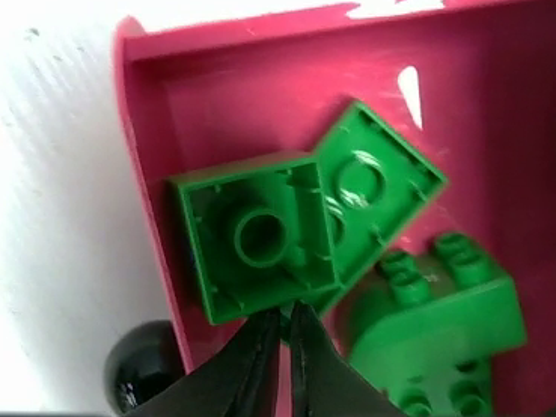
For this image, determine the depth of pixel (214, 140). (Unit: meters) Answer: 0.157 meters
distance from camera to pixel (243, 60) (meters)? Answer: 0.149 meters
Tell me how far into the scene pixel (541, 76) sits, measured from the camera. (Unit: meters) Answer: 0.149 meters
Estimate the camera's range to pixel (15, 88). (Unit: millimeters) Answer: 160 millimeters
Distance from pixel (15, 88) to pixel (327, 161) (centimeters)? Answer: 8.4 centimeters
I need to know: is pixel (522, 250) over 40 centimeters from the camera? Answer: no
